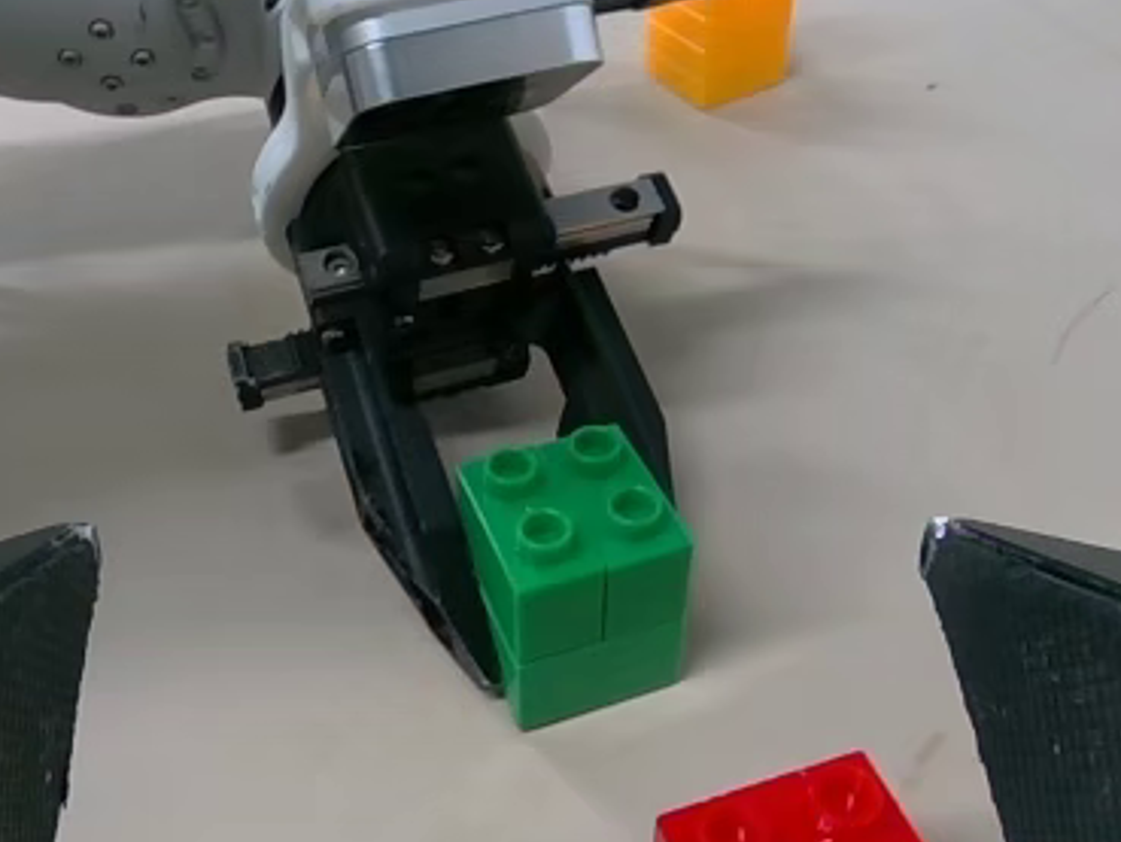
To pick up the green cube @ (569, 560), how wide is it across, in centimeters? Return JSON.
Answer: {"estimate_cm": 3.7}
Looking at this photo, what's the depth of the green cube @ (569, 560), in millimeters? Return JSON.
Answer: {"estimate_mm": 195}
